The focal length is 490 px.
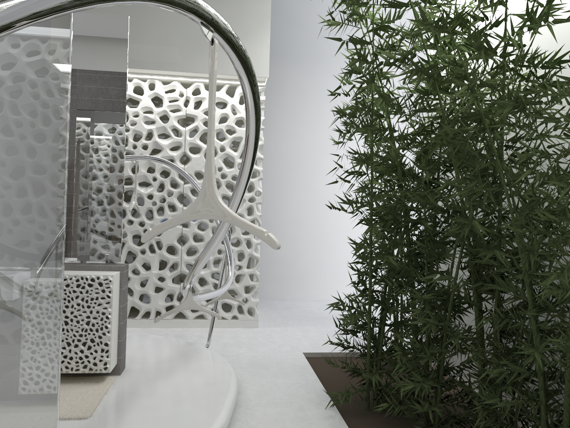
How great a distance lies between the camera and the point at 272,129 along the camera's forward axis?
8669mm

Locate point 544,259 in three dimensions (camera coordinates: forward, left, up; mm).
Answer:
(2765, -1451, -254)

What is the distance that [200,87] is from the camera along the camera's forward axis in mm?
6302

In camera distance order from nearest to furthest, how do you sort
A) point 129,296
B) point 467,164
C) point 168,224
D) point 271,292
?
1. point 168,224
2. point 467,164
3. point 129,296
4. point 271,292

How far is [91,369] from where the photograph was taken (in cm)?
361

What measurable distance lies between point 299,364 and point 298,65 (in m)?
5.69

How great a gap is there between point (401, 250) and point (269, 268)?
205 inches

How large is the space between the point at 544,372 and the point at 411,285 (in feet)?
3.81

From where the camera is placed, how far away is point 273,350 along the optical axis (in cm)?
528

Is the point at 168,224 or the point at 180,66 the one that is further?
the point at 180,66

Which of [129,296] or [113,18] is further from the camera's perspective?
[129,296]

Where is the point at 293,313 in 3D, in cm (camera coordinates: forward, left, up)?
(740, -12, -149)

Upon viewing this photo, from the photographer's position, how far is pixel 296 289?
8702mm

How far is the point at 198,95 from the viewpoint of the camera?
6937 millimetres

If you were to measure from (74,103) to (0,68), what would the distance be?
8.05 ft

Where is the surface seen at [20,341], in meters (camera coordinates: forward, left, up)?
(1.85, 0.99, -0.48)

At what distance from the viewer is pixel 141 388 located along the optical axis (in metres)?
3.57

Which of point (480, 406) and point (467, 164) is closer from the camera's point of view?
point (480, 406)

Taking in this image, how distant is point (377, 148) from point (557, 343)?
64.6 inches

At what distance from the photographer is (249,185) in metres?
7.20

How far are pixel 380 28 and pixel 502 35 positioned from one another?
1275 millimetres

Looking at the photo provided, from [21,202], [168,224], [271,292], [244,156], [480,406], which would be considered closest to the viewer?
[168,224]

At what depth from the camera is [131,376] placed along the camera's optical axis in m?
3.82
